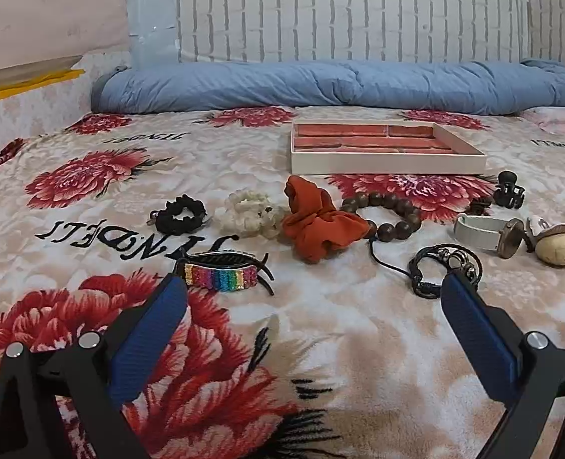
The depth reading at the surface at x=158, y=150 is 23 inches.
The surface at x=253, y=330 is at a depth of 8 inches.
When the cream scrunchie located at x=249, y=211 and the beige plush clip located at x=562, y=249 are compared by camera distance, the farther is the cream scrunchie.
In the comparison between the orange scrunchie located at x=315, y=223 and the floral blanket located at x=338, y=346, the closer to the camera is the floral blanket.
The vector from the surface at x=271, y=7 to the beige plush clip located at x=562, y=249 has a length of 56 inches.
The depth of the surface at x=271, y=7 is 44 inches.
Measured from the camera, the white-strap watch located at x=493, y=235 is 10 inches away.
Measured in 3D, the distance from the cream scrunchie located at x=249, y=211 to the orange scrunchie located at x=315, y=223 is 4 inches.
